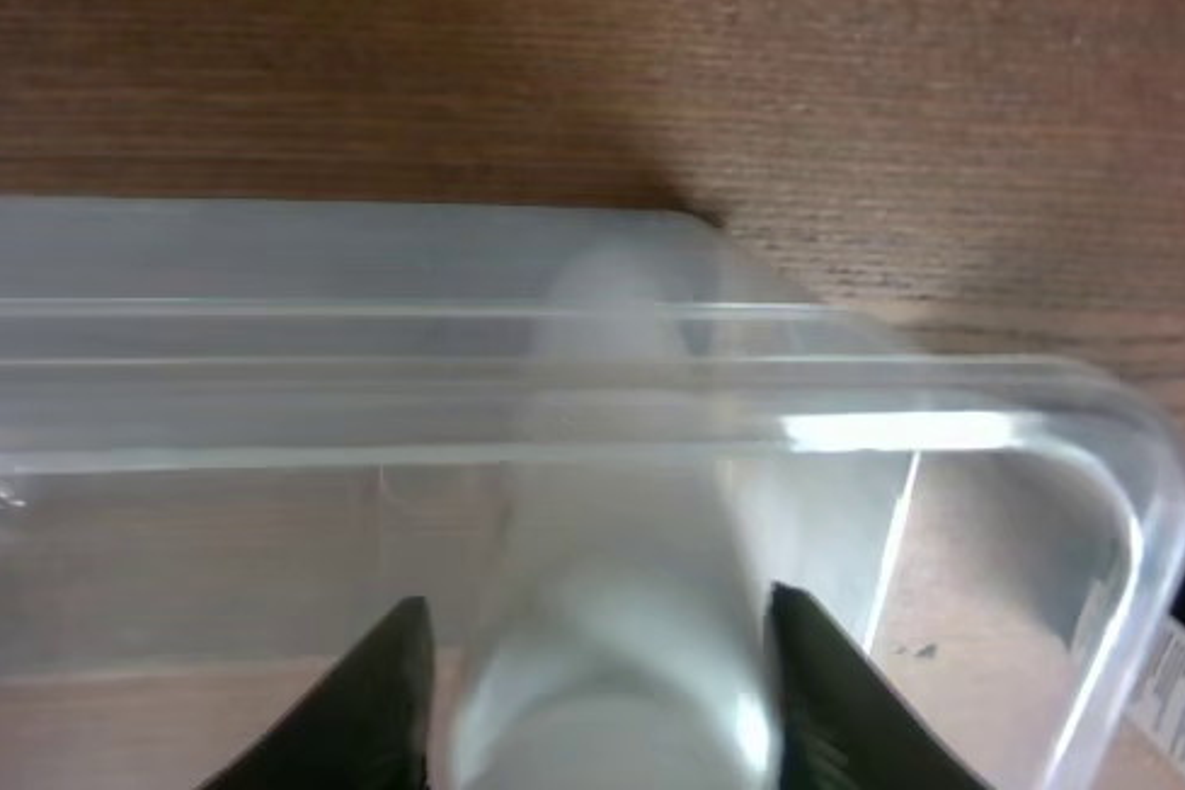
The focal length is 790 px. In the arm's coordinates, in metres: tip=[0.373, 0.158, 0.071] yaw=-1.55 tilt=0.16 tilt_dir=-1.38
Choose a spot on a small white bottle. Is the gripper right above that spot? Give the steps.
Small white bottle: pixel (614, 631)
Where the gripper would land: (513, 371)
Offset right in the image: about 0.002 m
Offset up in the image: about 0.015 m, ignoring height (the point only appears below the landing spot because of the viewpoint)
Image right, in the arm's axes = (cos(yaw), sin(yaw)) = (cos(-1.55), sin(-1.55)) = (0.021, -1.000)
Image up, in the arm's axes = (-sin(yaw), cos(yaw)) = (1.000, 0.021)
Move = offset right * image right + offset up * image up = 0.002 * (0.021, -1.000) + 0.015 * (1.000, 0.021) = (0.015, -0.002) m
Goal = tip + move = (0.373, 0.158) + (0.015, -0.002) = (0.388, 0.156) m
Length of the move = sqrt(0.015^2 + (-0.002)^2) = 0.015 m
Lined up (within 0.02 m)? 0.015 < 0.02, so yes
